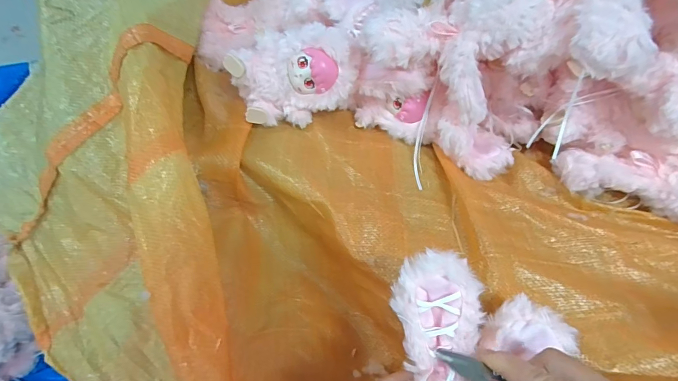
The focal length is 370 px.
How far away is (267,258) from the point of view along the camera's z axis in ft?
1.459

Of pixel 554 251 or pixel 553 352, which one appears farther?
pixel 554 251

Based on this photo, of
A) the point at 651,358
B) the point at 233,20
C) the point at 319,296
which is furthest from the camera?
the point at 233,20

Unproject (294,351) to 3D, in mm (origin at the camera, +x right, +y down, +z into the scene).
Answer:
(-45, 164, 374)

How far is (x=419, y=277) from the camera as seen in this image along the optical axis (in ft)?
0.828

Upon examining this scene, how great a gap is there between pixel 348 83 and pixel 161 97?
7.71 inches

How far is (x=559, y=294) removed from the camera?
0.327 m

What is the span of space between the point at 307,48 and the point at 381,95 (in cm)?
9.8

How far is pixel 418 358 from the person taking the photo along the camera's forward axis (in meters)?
0.254

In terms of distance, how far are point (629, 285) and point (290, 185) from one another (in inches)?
13.33

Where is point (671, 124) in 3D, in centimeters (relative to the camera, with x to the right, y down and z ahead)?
(30.0, -5.9, 33.1)

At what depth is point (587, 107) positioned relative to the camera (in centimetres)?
39.7

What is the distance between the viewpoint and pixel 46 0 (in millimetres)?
370

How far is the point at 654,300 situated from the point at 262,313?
1.220 feet

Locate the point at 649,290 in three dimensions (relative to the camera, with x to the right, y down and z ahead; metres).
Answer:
(0.282, 0.091, 0.332)

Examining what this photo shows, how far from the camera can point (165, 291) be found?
0.308m

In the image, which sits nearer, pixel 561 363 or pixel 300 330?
pixel 561 363

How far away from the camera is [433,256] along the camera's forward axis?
0.251m

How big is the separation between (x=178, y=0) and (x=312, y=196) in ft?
0.866

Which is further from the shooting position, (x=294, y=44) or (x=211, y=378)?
(x=294, y=44)

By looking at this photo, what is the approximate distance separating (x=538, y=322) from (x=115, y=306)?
0.397 m

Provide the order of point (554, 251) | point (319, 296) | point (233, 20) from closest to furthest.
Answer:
point (554, 251) → point (319, 296) → point (233, 20)

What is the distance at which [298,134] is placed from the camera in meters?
0.451
